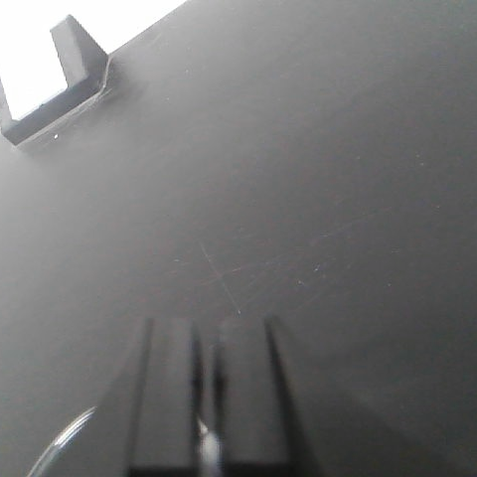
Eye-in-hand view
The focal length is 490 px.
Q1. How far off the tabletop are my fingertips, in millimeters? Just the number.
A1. 103

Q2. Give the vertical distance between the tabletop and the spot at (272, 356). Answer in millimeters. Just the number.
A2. 115

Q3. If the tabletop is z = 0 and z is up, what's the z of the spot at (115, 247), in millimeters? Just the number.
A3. 0

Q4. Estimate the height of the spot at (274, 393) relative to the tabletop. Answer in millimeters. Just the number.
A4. 119

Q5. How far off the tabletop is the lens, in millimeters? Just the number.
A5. 194

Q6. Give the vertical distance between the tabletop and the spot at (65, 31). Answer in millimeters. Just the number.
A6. 57

